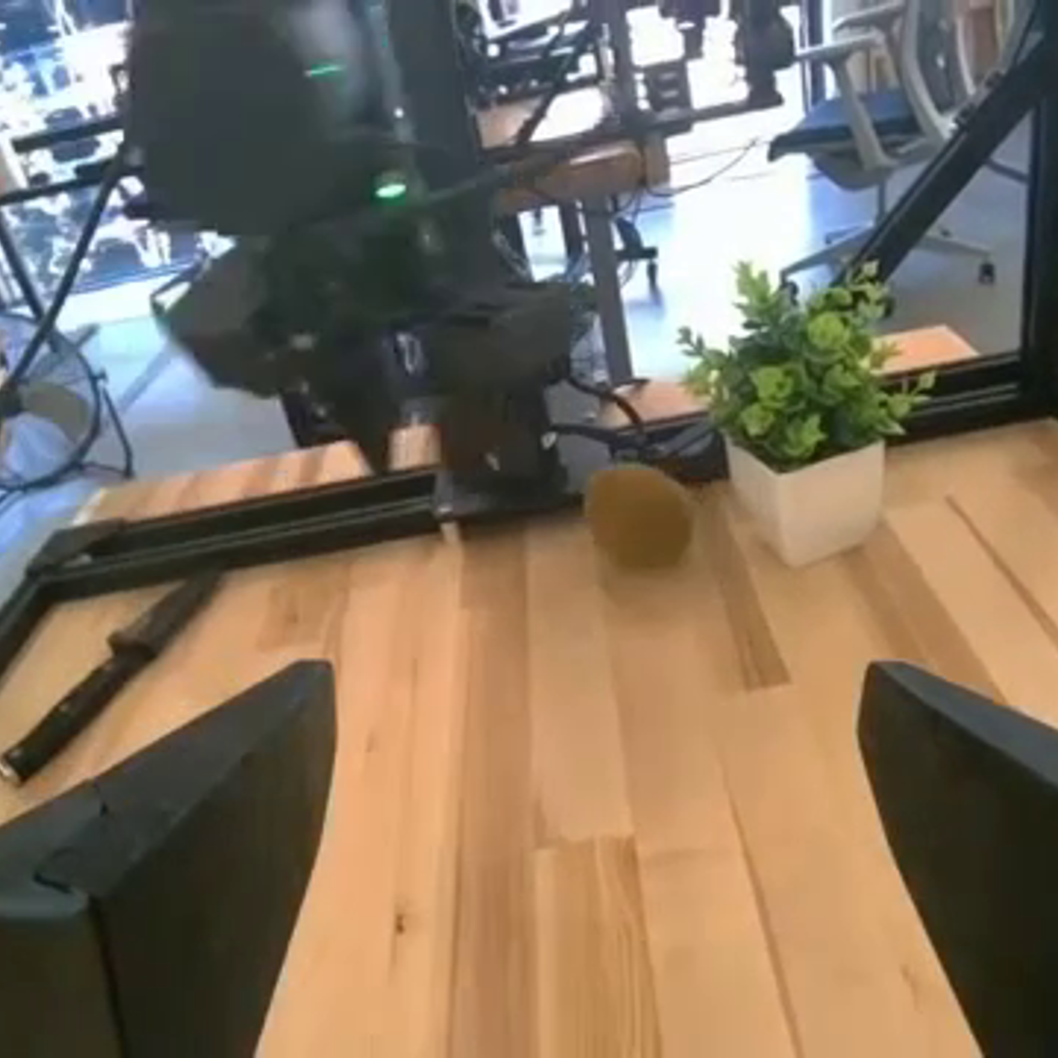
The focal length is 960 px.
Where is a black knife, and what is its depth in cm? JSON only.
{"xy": [142, 642], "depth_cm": 60.2}
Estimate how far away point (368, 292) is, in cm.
35.5
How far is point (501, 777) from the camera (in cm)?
45.6
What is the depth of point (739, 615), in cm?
52.2
